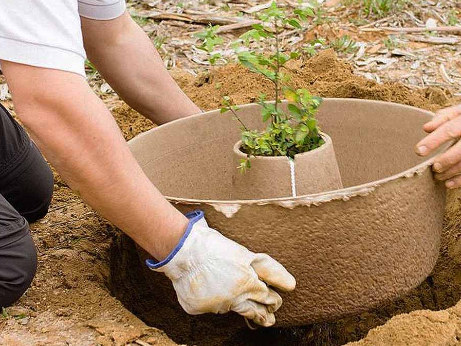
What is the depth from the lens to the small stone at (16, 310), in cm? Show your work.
Opposite edges: (4, 310), (30, 312)
Real size parallel to the image plane ≈ 7.7 cm
Size in the image = sqrt((30 - 4)^2 + (312 - 310)^2) = 26 px
Focal length ≈ 710 px
Depth = focal length * real size / size in the image = 710 * 7.7 / 26 = 210.3 cm
